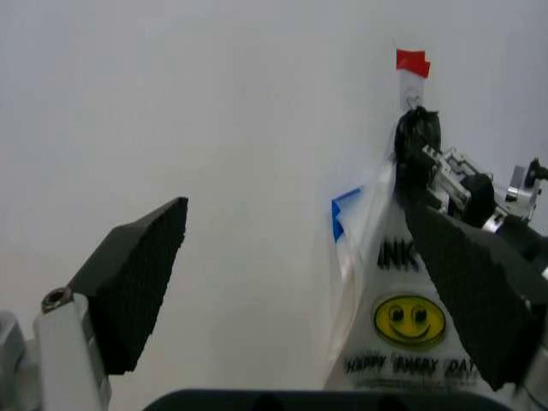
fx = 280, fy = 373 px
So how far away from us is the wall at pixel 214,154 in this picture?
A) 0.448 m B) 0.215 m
A)
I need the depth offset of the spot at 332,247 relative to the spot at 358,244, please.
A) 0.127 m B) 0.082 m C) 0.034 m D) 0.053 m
B)
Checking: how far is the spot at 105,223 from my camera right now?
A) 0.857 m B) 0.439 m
B)
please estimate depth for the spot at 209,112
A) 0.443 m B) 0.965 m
A)
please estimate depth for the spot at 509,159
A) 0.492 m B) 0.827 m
A)
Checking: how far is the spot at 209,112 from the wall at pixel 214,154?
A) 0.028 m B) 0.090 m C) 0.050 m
C)
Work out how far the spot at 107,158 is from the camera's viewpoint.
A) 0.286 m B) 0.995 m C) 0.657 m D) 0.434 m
D)
